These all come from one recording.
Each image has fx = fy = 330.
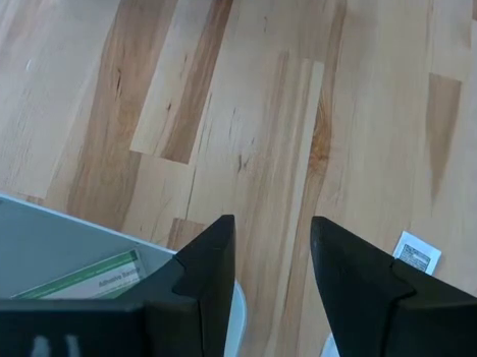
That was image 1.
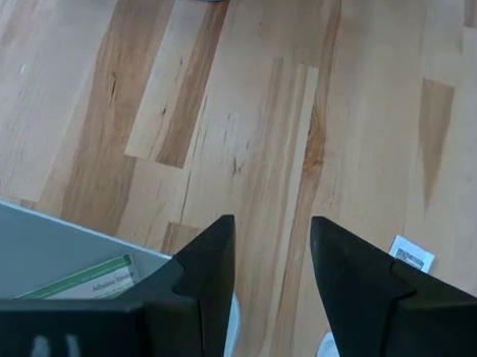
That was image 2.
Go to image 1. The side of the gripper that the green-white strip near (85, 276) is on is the left.
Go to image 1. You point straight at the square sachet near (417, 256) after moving 0.116 m right and 0.085 m down.
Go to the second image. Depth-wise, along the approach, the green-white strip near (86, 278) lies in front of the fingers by 0.080 m.
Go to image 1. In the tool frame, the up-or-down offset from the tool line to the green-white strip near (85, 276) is 0.078 m down.
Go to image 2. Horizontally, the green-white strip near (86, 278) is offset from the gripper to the left.
